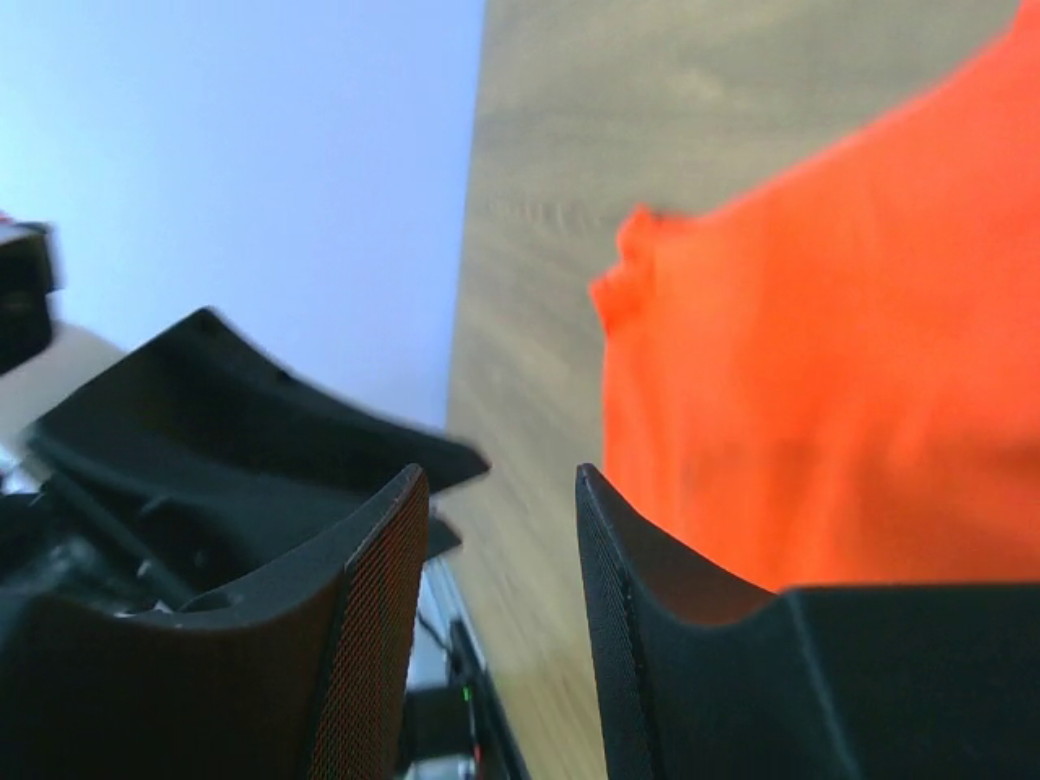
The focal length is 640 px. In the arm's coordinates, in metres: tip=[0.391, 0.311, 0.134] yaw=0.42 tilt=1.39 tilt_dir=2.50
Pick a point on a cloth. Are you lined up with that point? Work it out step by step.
Cloth: pixel (821, 364)
Spot straight below the gripper: (816, 477)
Gap right in the image ≈ 0.004 m
Gap up in the image ≈ 0.032 m
Image right, in the arm's axes = (cos(yaw), sin(yaw)) = (cos(0.42), sin(0.42)) = (0.913, 0.408)
Image up, in the arm's axes = (-sin(yaw), cos(yaw)) = (-0.408, 0.913)
Move = gap right × image right + gap up × image up = 0.004 × (0.913, 0.408) + 0.032 × (-0.408, 0.913) = (-0.009, 0.031) m
Target = tip + move = (0.391, 0.311) + (-0.009, 0.031) = (0.382, 0.342) m
Length of the move = √((-0.009)² + 0.031²) = 0.032 m
Lined up (within 0.02 m)? 0.032 ≥ 0.02, so no
